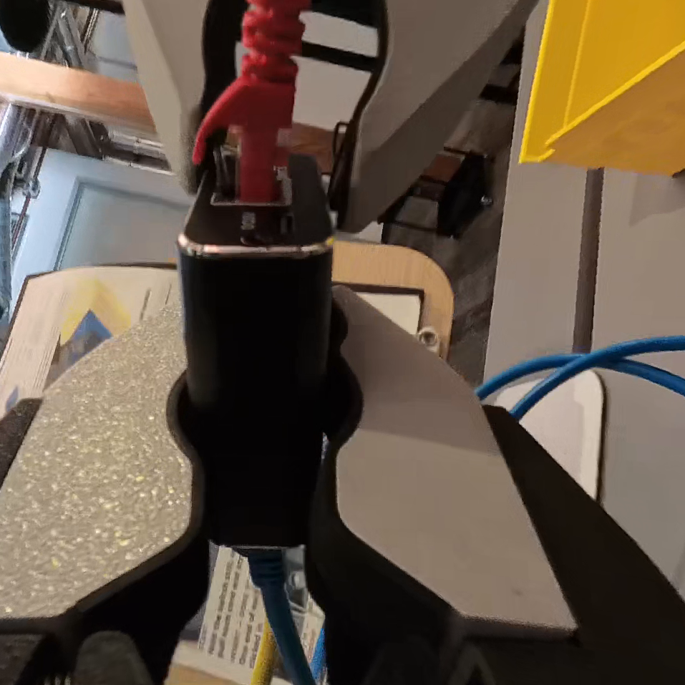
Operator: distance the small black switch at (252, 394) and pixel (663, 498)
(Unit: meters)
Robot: 0.362 m.
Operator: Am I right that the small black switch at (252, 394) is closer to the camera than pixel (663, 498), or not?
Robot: Yes.
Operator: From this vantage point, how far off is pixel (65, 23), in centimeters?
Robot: 344.3 cm.
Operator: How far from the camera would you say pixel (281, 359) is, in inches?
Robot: 3.3 in.
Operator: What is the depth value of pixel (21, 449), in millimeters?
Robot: 78 mm.
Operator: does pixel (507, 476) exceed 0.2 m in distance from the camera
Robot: No.
